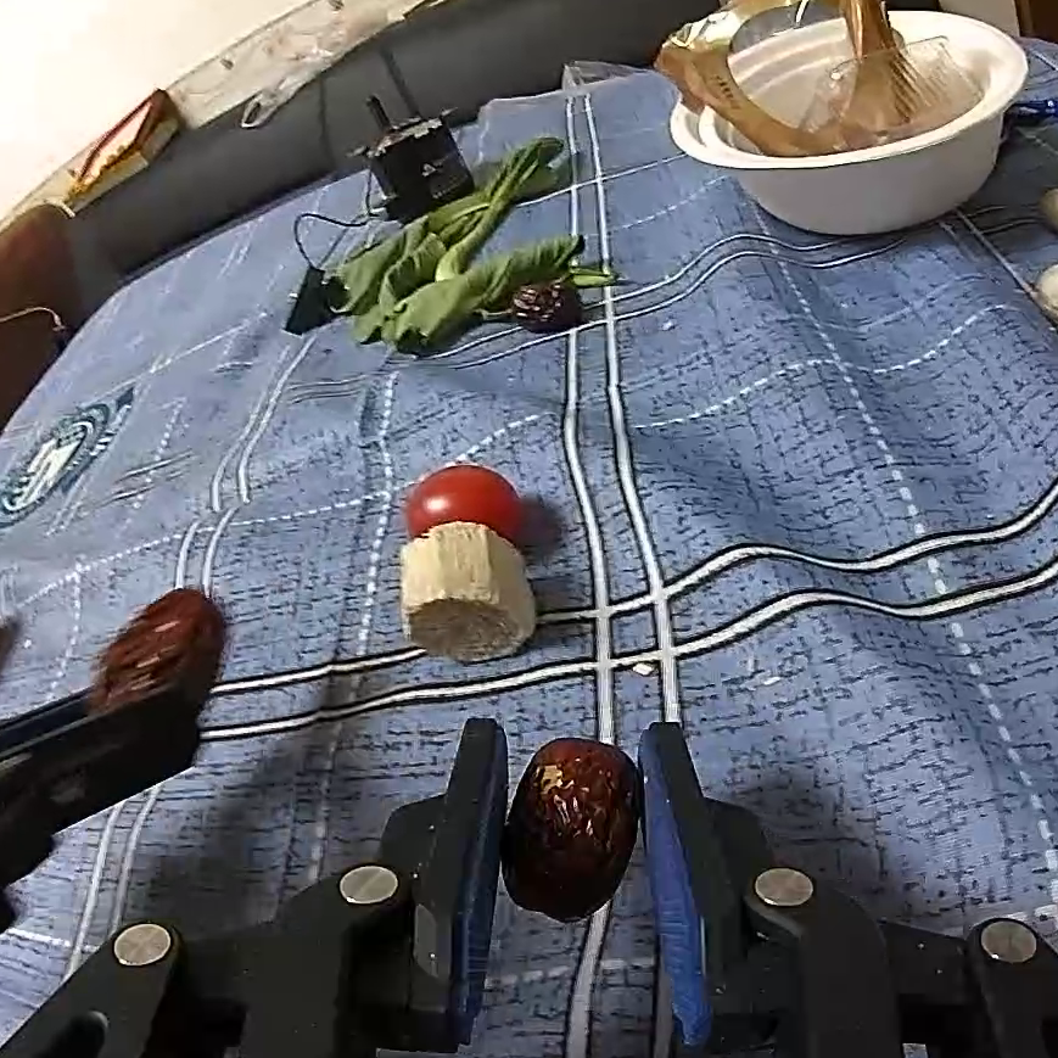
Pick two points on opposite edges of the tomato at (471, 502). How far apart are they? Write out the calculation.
True span ≈ 3.3 cm
Opposite edges: (406, 498), (524, 507)
Apparent span = √((524 - 406)² + (507 - 498)²) = 118 px
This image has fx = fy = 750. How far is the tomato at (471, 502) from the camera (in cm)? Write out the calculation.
Distance = focal length × true span / apparent span = 750 × 3.3 / 118 = 21.0 cm
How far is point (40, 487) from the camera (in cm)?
40.7
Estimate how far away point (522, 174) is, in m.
0.40
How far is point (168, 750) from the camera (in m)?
0.14
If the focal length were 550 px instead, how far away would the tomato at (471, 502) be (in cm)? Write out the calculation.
Distance = focal length × true span / apparent span = 550 × 3.3 / 118 = 15.4 cm
